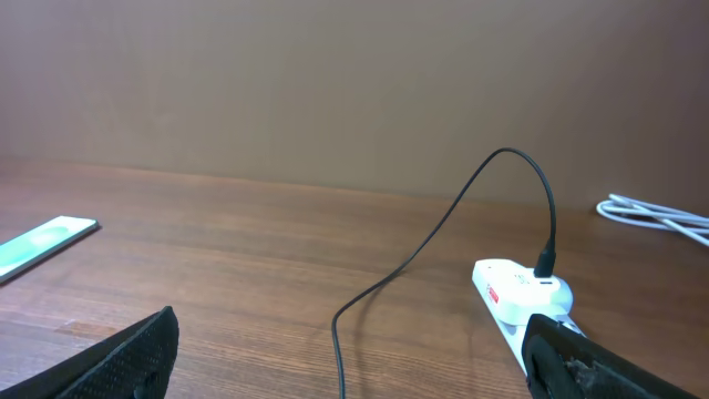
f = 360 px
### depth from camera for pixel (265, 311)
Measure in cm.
about 36.0 cm

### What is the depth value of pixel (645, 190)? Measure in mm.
about 562 mm

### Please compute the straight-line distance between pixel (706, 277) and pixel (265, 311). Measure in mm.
about 526 mm

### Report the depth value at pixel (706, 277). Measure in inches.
about 17.2 in

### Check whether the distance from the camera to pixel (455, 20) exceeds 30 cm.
yes

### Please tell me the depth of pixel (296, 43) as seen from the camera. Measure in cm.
about 55.5 cm

